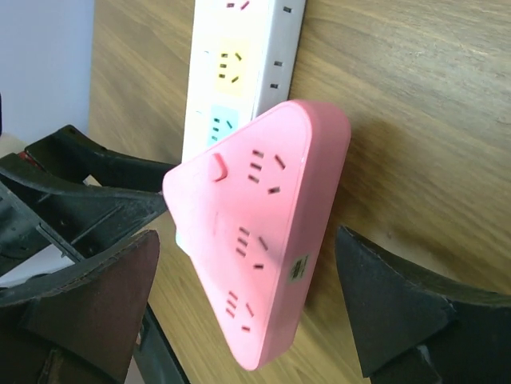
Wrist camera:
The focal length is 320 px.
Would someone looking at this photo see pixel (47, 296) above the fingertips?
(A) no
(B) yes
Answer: A
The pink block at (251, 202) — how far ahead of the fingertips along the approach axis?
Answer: 1.6 cm
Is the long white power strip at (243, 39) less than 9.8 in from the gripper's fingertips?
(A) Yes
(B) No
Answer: A
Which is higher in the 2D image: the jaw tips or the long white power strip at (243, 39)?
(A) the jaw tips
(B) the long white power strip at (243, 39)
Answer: B
